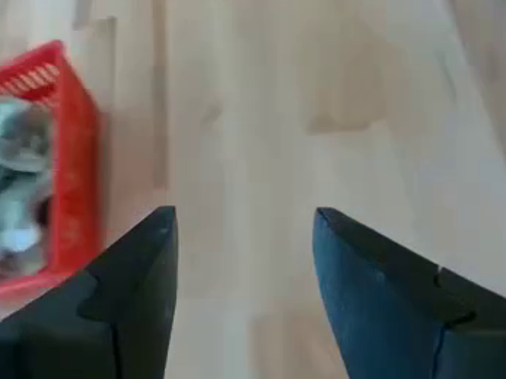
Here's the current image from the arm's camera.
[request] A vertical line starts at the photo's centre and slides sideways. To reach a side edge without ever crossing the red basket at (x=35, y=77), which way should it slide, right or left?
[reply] right
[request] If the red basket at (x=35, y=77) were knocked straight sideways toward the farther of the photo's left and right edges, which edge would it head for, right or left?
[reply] right
